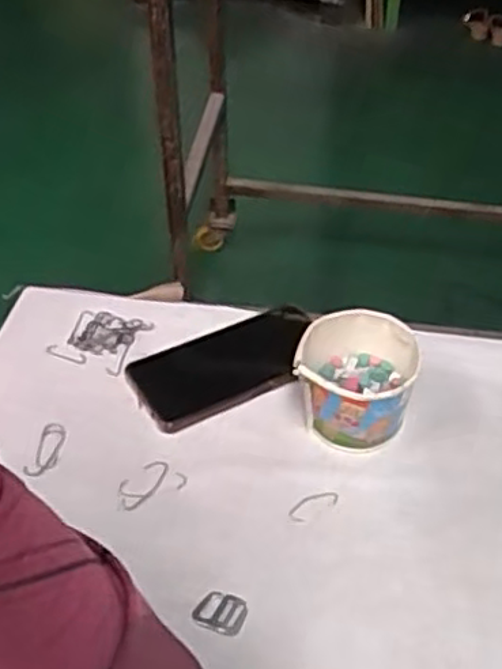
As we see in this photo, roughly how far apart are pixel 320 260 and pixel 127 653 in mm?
1934

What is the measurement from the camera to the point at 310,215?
2127 mm

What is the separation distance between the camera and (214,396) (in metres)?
0.65

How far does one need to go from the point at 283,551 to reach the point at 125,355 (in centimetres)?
23.4

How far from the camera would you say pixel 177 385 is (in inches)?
25.93

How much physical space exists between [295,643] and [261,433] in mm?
174

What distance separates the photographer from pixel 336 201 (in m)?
2.08

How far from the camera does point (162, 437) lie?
625 mm

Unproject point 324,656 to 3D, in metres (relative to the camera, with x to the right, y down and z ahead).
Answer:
(0.048, 0.207, 0.494)

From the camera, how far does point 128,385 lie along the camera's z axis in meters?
0.66

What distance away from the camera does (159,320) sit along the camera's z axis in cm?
72.8

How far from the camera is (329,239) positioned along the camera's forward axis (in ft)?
7.10

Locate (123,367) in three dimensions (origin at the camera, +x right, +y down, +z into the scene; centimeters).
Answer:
(-10.4, 2.9, 67.8)

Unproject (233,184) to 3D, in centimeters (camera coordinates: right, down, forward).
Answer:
(-3.8, -39.0, 212.7)

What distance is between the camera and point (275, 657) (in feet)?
1.61

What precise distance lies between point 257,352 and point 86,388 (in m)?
0.14

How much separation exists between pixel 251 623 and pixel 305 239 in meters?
1.76
